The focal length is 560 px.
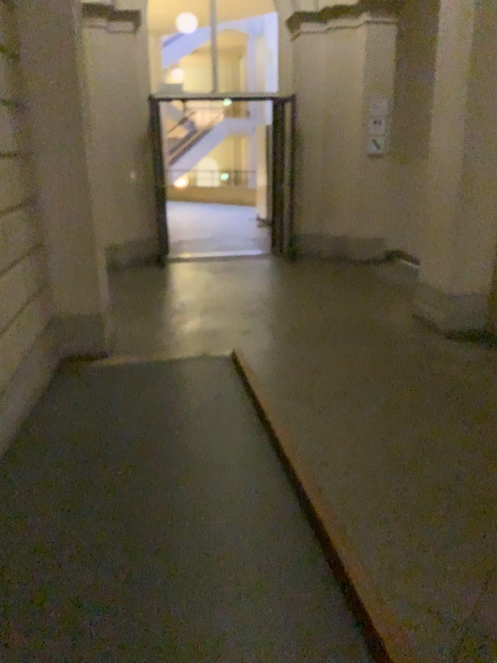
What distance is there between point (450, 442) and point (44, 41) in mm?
3391

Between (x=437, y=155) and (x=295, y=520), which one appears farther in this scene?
(x=437, y=155)

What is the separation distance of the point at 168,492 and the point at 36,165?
2.54m

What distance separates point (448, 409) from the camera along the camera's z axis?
3.24 meters

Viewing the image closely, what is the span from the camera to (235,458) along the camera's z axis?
2428 mm

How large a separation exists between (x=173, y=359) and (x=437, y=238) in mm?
2281

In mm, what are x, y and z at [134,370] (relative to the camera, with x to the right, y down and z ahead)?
(-756, 309, 3727)

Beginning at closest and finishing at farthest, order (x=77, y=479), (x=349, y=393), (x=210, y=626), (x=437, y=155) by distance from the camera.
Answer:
(x=210, y=626), (x=77, y=479), (x=349, y=393), (x=437, y=155)

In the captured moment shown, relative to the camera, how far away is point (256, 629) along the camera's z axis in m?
1.45

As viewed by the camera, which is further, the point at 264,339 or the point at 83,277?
the point at 264,339

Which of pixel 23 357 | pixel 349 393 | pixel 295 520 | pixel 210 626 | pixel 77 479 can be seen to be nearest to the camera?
pixel 210 626

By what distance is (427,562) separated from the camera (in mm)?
2047

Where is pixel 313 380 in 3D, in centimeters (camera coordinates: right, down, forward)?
(43, 37, 367)

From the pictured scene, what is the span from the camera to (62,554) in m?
1.78

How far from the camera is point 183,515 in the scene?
1.99 meters

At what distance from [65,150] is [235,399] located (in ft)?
6.73

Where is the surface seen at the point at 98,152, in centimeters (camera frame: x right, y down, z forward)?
(-122, -140, 455)

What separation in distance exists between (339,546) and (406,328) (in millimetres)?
3223

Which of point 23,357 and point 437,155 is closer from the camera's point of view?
point 23,357

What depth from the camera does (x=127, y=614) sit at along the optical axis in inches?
59.6

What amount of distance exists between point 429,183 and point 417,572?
3.25 metres

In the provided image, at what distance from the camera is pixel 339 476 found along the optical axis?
102 inches

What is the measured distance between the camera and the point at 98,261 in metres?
4.05
